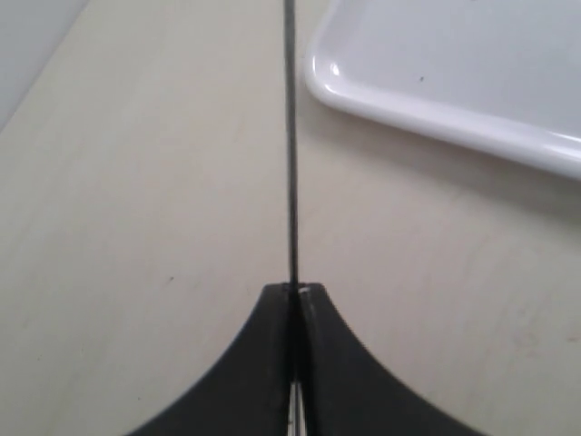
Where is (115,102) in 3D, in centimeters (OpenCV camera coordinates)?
(-11.5, -6.3, 29.8)

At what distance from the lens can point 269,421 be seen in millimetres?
61

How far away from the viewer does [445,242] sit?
0.177 metres

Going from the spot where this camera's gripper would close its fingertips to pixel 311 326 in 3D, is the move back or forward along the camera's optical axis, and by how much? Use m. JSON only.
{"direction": "back", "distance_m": 0.028}

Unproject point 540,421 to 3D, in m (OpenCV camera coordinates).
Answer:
(0.081, 0.072, 0.145)

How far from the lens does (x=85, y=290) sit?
0.251 meters

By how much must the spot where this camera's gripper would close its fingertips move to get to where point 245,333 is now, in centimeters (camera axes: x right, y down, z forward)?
(-1.0, -0.5, -3.0)

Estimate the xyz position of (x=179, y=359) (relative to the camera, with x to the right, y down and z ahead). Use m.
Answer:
(-0.051, 0.075, 0.210)

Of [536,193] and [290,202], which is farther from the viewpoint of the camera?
[290,202]

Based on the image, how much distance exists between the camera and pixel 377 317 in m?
0.178

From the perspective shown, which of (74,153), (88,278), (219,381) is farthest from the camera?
(74,153)

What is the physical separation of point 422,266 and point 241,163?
10.6 cm

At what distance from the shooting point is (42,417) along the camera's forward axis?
23.3 cm

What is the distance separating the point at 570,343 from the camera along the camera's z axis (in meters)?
0.149

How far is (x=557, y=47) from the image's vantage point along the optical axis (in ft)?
0.601

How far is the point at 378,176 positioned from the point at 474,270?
56 millimetres

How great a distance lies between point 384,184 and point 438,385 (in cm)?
8.2

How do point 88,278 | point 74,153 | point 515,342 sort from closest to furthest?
point 515,342, point 88,278, point 74,153

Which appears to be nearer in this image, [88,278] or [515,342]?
[515,342]

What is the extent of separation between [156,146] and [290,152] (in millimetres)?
91

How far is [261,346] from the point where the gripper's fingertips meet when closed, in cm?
3.6

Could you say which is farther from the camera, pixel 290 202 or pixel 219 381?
pixel 290 202

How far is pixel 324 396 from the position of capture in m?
0.068

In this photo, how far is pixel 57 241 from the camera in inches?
10.85

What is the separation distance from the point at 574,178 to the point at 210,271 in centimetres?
15.9

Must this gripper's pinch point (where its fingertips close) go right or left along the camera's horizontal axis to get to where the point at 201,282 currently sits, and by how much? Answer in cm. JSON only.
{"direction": "left", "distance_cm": 4.4}

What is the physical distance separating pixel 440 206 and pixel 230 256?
0.100m
